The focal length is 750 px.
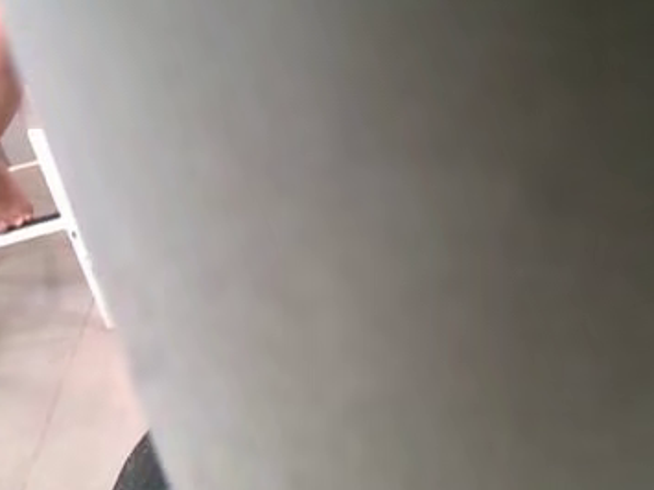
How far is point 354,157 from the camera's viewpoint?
1.88 inches

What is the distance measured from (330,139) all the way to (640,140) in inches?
0.76

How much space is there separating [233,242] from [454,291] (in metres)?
0.016

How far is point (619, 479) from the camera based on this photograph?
5.4 centimetres

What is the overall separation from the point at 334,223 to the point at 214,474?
2.7 cm

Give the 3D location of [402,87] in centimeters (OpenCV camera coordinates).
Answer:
(0.5, -1.0, 4.5)

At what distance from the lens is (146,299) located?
0.194 feet

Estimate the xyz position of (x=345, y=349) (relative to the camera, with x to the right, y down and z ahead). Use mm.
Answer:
(1, 7, 54)

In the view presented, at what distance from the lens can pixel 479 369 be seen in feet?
0.171

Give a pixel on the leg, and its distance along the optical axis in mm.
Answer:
(492, 199), 47 mm

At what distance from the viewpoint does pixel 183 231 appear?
54mm

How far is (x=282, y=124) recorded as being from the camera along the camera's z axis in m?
0.048

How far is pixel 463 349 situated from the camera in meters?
0.052

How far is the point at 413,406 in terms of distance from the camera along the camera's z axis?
0.180 ft
